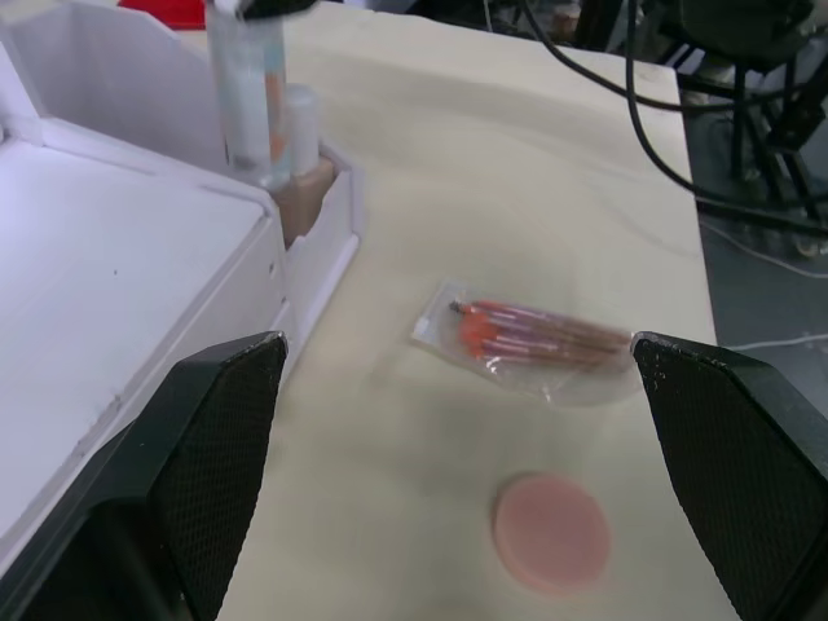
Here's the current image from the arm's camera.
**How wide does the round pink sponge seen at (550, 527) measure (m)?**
0.06

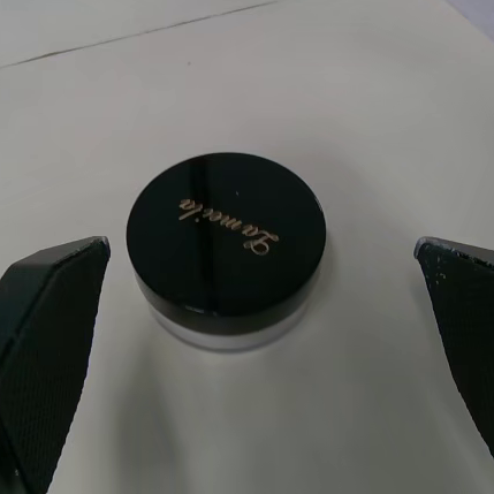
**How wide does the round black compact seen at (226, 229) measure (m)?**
0.05

